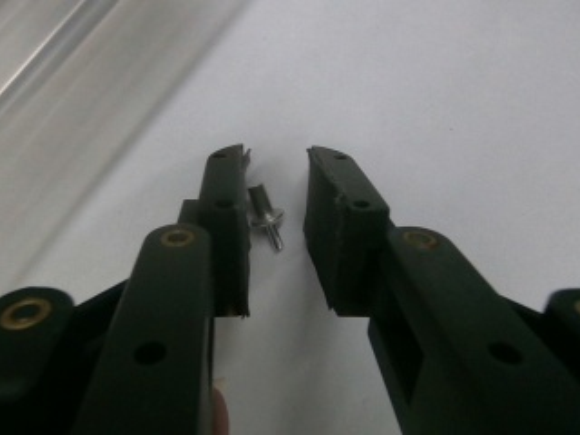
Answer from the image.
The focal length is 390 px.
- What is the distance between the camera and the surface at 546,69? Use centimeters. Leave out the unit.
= 12.8
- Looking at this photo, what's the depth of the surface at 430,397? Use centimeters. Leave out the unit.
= 6.1
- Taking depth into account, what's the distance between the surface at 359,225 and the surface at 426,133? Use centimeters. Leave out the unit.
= 5.6
